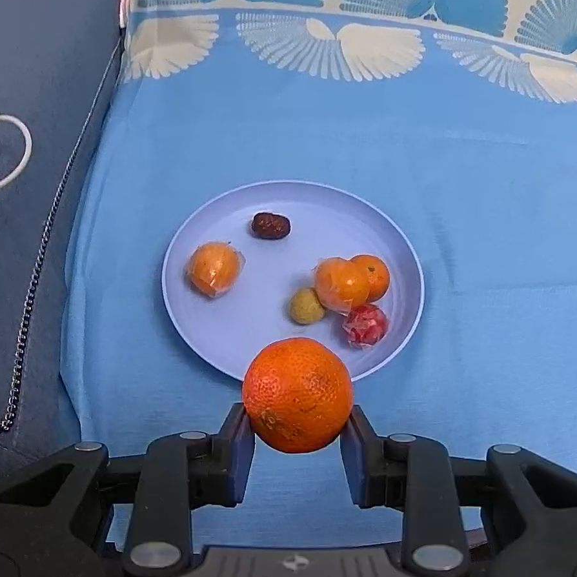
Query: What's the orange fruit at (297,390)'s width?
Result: Something like 3.1 cm.
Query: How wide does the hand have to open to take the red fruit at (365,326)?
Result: Just about 3.1 cm.
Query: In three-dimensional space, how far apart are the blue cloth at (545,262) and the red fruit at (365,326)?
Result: Best guess: 21.3 cm.
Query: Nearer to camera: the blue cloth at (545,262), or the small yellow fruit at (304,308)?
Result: The nearer one is the small yellow fruit.
